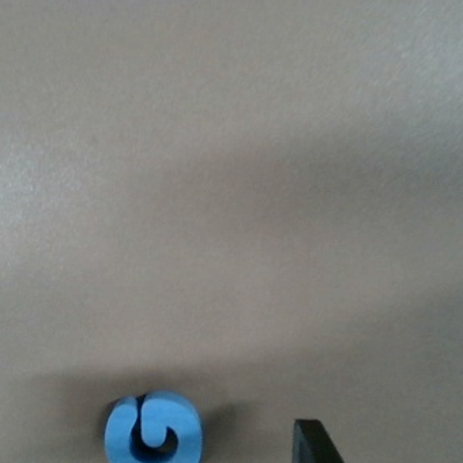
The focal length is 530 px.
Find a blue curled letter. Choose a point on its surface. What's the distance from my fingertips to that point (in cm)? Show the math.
Where the fingertips would meet: at (138, 443), depth ≈ 16.4 cm
Blue curled letter: at (138, 429), depth ≈ 17.6 cm
Forward = object depth - fingertip depth = 17.6 - 16.4 = 1.2 cm
Right of the fingertips ≈ -0.1 cm
Down from the fingertips ≈ 0.0 cm
Straight-line distance = √(forward² + right² + down²) = √(1.2² + (-0.1)² + 0.0²) = 1.2 cm
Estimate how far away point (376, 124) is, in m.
0.164
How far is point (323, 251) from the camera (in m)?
0.169
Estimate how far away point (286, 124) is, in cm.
16.5
